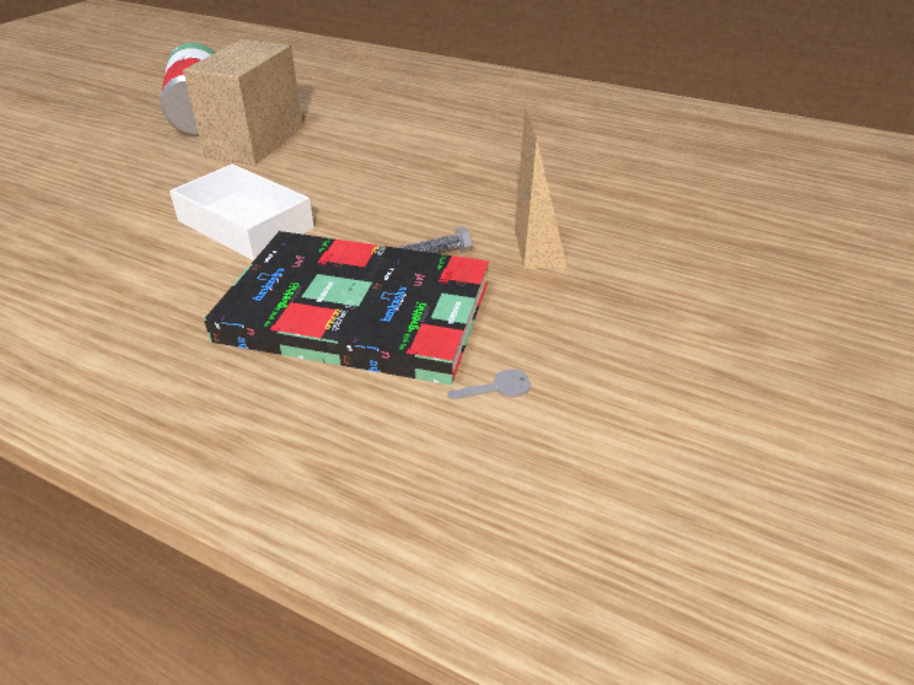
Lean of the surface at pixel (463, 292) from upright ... 90 degrees
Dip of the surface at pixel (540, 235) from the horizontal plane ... 90 degrees
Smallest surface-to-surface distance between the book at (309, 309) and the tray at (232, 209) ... 0.3 inches
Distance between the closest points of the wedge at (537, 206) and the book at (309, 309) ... 1.5 inches
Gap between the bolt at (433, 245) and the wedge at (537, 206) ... 1.6 inches
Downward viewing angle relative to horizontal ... 40 degrees
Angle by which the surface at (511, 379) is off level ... 0 degrees
